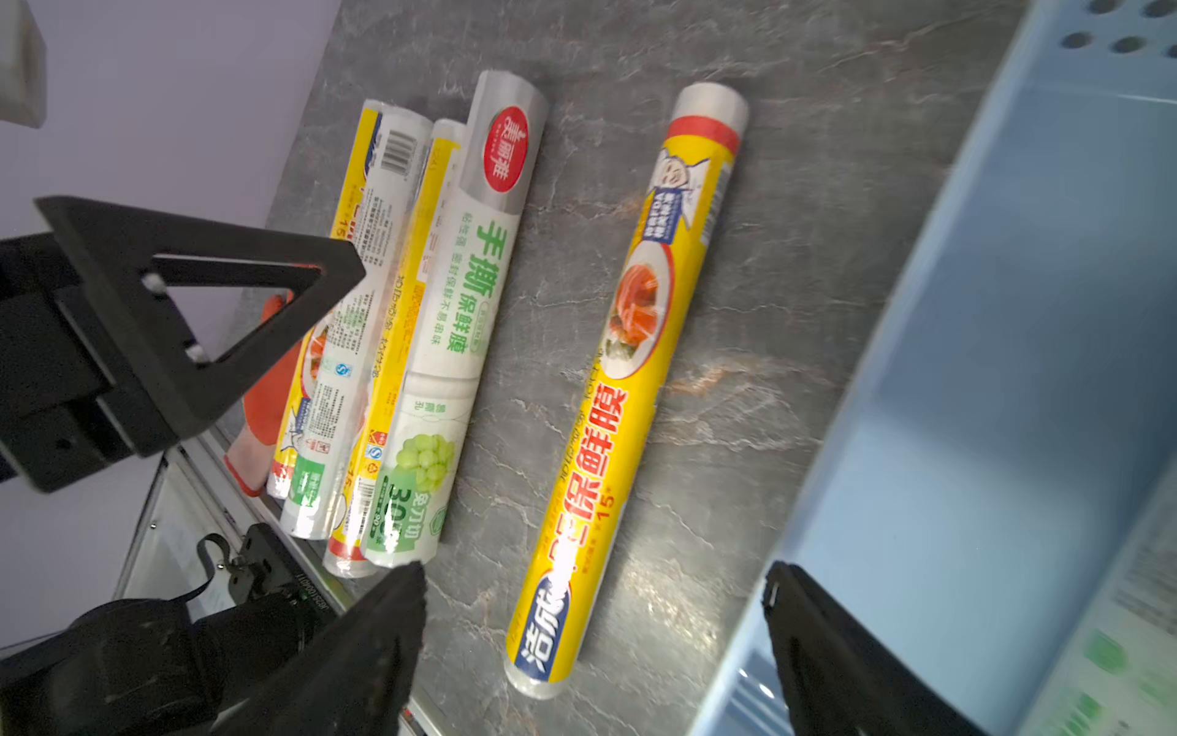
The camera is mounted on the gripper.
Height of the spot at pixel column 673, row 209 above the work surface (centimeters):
4
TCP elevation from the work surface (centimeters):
14
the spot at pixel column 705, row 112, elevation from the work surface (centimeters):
4
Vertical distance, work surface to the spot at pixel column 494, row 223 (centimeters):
4
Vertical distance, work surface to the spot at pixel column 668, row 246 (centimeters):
4
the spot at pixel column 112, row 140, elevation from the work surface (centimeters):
11
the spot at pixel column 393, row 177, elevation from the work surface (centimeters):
5
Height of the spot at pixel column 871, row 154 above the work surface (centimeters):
0
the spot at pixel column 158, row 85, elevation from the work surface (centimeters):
10
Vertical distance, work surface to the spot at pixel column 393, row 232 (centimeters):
4
